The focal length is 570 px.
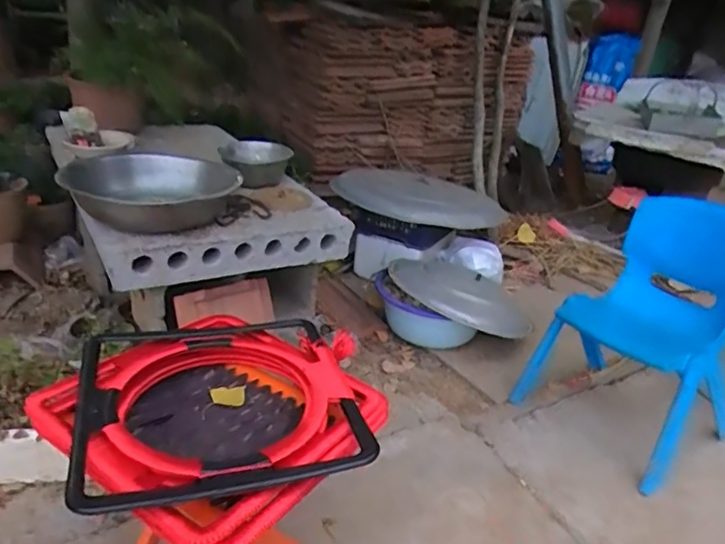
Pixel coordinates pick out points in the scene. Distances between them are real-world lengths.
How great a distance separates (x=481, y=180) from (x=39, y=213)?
1.77 meters

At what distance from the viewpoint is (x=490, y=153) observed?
8.464 feet

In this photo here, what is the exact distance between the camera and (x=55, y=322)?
160.4 cm

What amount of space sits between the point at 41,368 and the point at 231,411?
2.146 ft

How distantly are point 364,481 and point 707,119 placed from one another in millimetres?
1928

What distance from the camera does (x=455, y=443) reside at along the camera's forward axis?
122.9 centimetres

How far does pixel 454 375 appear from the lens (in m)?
1.50

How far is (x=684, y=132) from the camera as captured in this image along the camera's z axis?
2.18m

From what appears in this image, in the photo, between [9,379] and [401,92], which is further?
[401,92]

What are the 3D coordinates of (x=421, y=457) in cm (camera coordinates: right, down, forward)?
(12.3, 38.9, 119.1)

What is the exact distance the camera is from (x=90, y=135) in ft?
5.06

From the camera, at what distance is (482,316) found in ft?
4.97

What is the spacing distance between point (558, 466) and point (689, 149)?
4.881 ft

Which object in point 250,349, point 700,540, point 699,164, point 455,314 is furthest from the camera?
point 699,164

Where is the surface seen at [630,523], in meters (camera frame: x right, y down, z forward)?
(0.529, 0.497, 1.118)

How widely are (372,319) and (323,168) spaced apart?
1018 millimetres

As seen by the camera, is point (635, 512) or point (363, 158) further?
point (363, 158)

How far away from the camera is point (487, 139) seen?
8.301ft

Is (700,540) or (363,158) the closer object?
(700,540)

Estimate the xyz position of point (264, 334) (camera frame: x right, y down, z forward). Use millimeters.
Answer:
(-150, 96, 870)

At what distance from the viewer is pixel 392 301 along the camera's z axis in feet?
5.07

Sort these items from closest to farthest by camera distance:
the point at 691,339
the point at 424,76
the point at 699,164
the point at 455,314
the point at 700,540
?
the point at 700,540 → the point at 691,339 → the point at 455,314 → the point at 699,164 → the point at 424,76

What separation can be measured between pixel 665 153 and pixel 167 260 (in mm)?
1956
